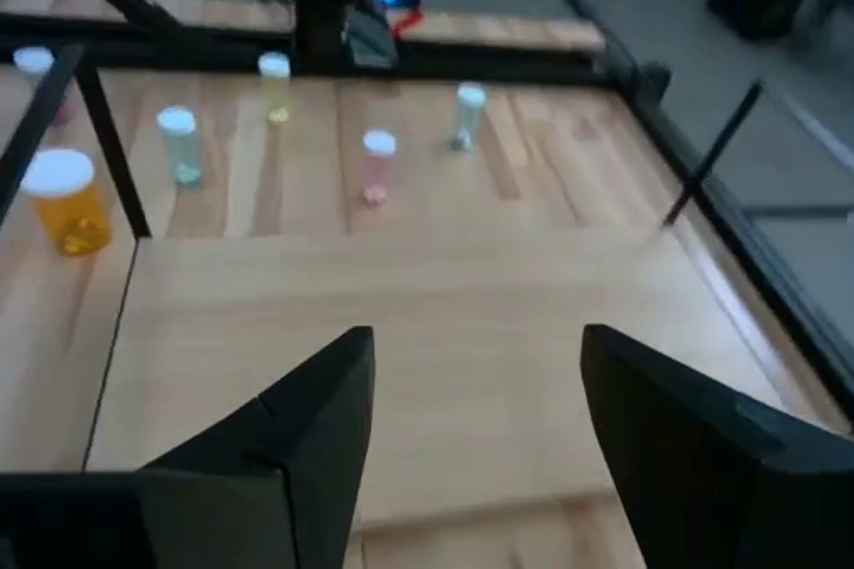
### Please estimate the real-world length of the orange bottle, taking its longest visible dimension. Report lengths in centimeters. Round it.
I'd put the orange bottle at 8 centimeters.

